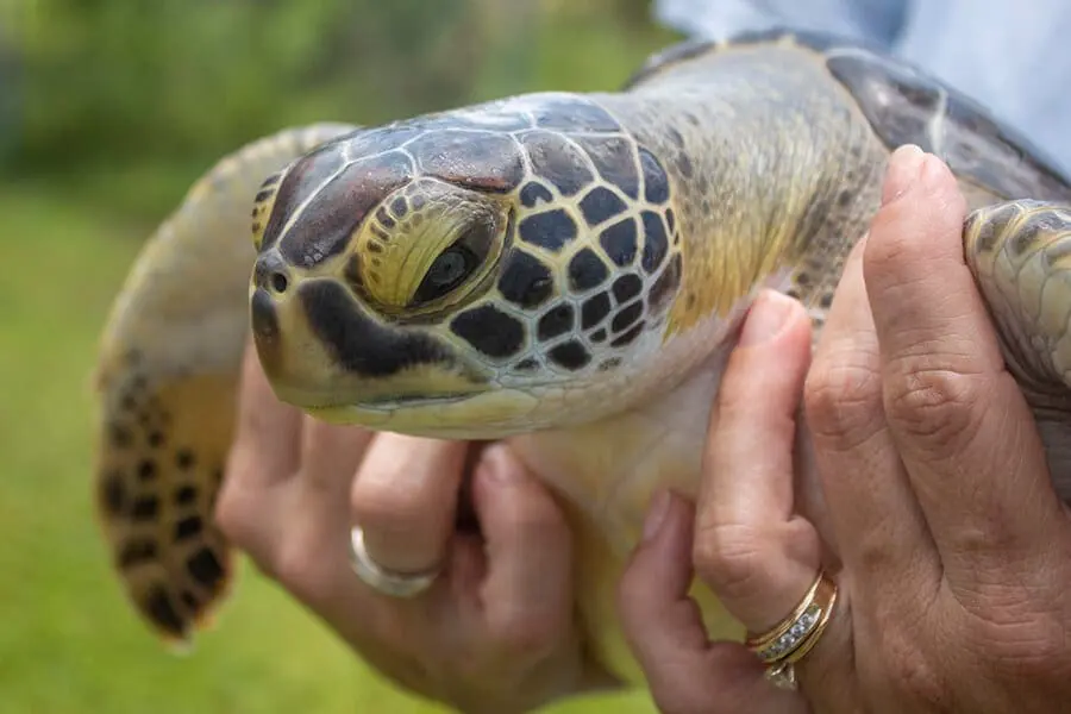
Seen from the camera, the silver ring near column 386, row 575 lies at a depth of 32.6 cm.
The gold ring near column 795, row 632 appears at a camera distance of 26.2 cm.
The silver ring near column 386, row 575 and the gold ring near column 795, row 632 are 9.6 cm apart.
